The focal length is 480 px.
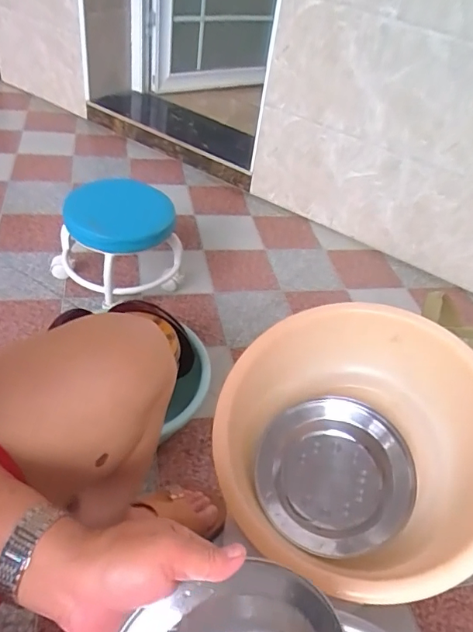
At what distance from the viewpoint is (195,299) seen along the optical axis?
1.223m

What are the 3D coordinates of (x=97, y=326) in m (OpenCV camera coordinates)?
(-0.127, 0.010, 0.436)

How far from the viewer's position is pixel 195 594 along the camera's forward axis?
1.167ft

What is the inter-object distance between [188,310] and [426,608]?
77.5 centimetres

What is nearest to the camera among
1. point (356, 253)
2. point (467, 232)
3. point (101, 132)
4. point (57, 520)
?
point (57, 520)

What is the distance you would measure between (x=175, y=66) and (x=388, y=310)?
2.346 m

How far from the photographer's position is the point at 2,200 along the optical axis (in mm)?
1470

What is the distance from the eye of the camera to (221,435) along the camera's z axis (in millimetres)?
565

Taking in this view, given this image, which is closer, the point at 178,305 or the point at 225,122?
the point at 178,305

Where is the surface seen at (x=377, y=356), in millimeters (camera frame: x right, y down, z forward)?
(194, 56, 660)

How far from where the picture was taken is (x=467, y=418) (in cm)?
61.3

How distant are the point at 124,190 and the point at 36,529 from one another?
0.968 metres

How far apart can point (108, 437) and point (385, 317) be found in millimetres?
385

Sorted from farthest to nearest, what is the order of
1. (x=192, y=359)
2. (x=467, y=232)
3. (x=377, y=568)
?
(x=467, y=232) > (x=192, y=359) > (x=377, y=568)

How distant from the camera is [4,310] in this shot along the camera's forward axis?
111.2 cm

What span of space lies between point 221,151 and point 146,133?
33.3 cm

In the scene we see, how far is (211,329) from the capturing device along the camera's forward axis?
3.803 feet

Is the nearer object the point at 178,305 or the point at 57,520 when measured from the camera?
the point at 57,520

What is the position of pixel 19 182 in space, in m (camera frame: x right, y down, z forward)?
(-0.697, -0.430, 1.541)

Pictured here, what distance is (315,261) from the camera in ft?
4.510

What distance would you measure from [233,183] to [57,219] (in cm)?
62.2

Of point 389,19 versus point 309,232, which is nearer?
point 389,19

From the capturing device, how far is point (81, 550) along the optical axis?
1.072 ft
